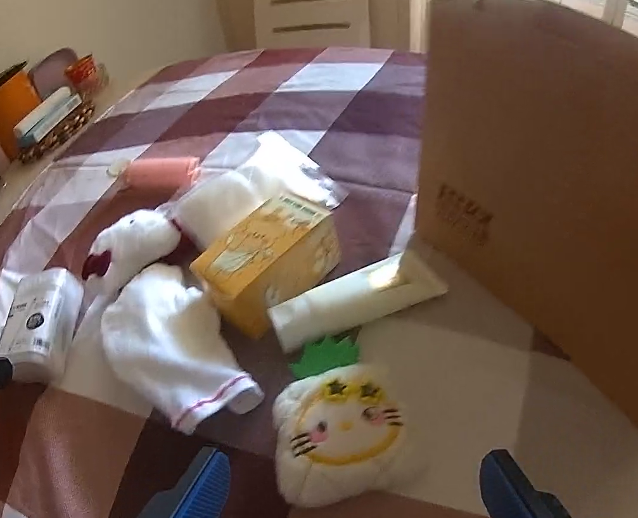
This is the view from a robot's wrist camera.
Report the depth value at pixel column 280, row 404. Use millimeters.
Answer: 185 millimeters.
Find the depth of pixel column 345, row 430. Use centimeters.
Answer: 16.5 centimeters.
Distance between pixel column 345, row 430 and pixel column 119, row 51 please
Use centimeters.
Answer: 117.3 centimeters.
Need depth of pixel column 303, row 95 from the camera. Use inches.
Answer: 18.1 inches.
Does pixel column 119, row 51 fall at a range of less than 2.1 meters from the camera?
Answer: Yes.
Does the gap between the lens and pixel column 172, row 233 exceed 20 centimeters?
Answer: Yes.
